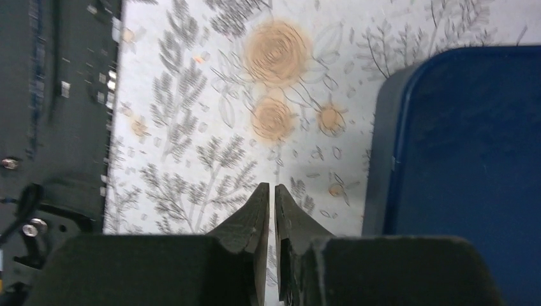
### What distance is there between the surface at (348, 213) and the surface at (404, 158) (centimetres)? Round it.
8 centimetres

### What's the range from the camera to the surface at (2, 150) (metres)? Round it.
0.21 metres

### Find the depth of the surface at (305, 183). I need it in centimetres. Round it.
19 centimetres

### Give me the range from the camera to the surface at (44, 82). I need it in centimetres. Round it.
20 centimetres

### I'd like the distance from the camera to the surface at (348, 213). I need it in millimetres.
190 millimetres

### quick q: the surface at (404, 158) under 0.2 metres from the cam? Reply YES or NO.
YES

